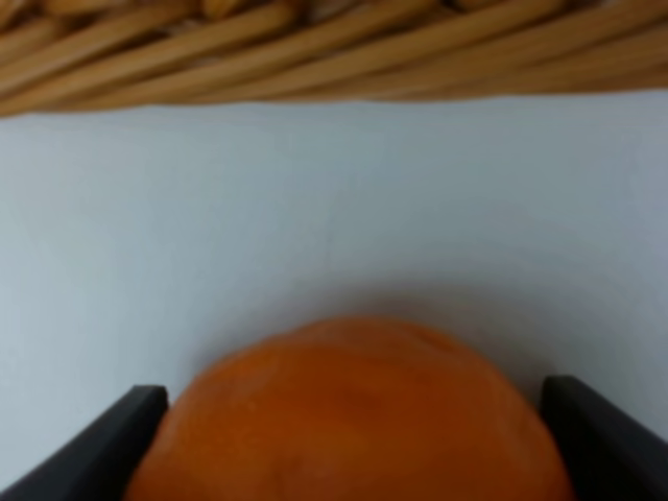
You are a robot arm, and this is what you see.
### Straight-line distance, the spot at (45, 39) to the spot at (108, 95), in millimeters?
Somewhere around 14 mm.

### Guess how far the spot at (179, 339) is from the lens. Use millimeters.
Approximately 129 mm.

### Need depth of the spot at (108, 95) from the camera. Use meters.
It's 0.125 m away.

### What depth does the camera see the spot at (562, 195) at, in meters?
Roughly 0.120 m from the viewpoint.

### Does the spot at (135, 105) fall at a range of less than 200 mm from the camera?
yep

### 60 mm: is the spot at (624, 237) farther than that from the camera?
yep

